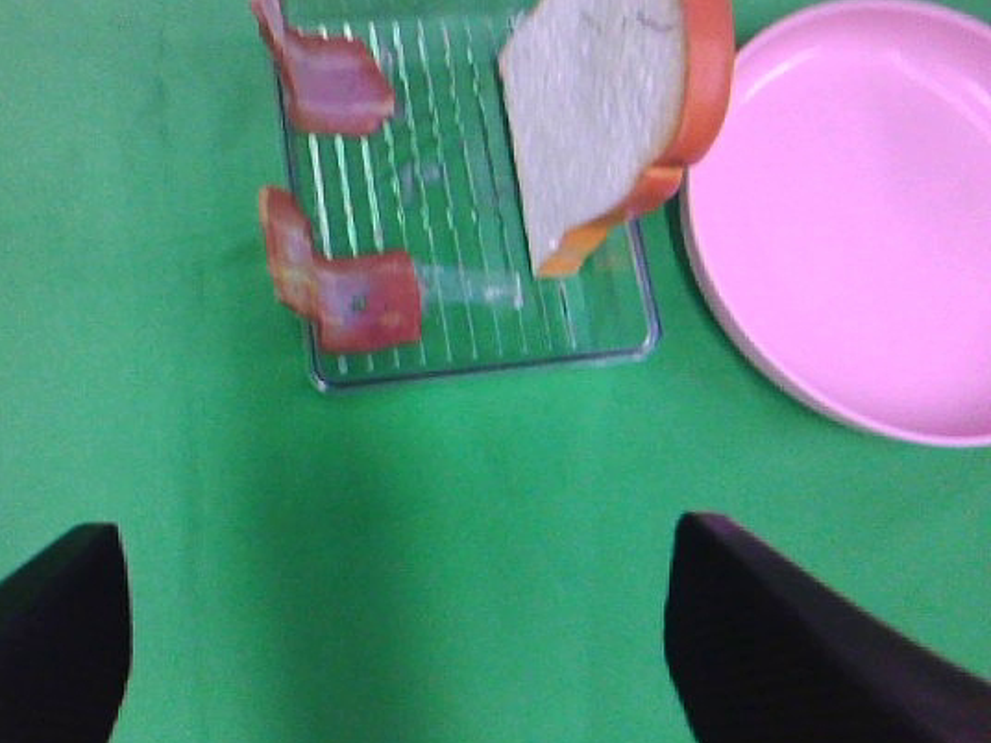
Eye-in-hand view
<question>Which horizontal direction does the bread slice take toward the bacon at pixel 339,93 in this image, right or left?</question>
<answer>left</answer>
<question>Which direction, right or left, would a robot push the bread slice to get it to the pink plate at pixel 836,200?</question>
<answer>right</answer>
<question>Would a 170 millimeters advance along the gripper axis move the fingertips beyond the level of the bread slice?</question>
<answer>No</answer>
<question>For the bread slice to reach the pink plate at pixel 836,200, which vertical direction in the image does it need to move?</question>
<answer>down</answer>
